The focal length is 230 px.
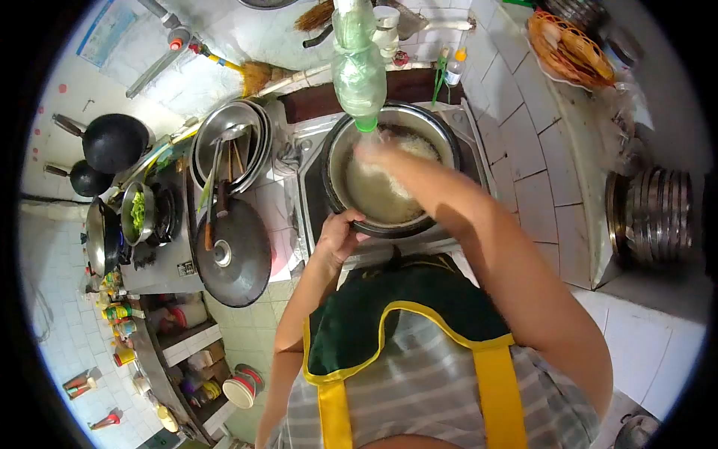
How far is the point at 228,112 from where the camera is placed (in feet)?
1.920

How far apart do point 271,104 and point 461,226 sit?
2.663ft

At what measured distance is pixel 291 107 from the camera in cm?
69.2

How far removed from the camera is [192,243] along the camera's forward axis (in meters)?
0.609

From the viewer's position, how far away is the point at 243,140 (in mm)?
633

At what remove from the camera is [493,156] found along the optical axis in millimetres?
604

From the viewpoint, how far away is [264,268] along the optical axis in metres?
0.555

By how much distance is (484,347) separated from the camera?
156mm

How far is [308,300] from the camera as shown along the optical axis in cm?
36.0

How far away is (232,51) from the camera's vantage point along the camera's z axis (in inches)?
16.20

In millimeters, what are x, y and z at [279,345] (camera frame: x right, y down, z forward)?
(-153, 204, 332)

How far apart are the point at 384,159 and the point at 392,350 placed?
0.959 ft

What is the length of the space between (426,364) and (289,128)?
0.760 m

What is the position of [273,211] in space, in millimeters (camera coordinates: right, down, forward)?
(-303, -46, 680)

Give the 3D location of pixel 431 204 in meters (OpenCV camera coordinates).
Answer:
(0.084, -0.029, 0.306)

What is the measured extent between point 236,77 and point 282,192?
41.8 centimetres
